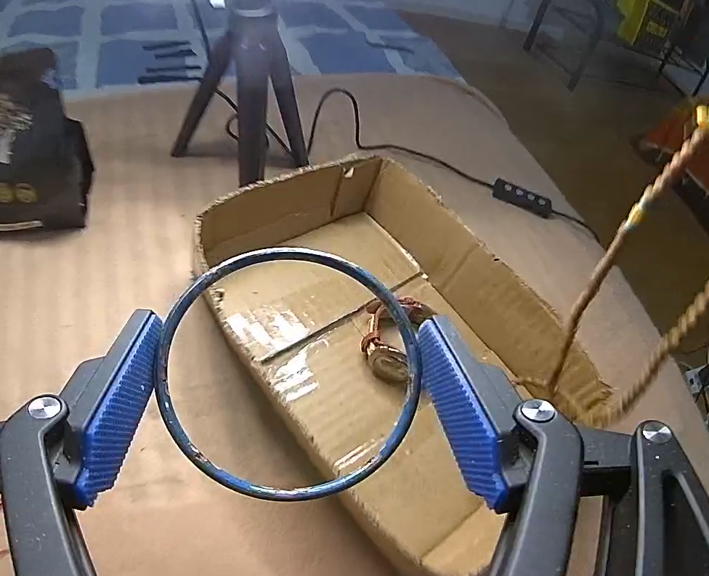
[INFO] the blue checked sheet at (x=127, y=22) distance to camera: 0.51 metres
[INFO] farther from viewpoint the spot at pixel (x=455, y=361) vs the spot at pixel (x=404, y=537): the spot at pixel (x=404, y=537)
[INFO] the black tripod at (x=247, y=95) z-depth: 0.27 metres
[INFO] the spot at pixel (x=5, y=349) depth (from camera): 0.23 metres
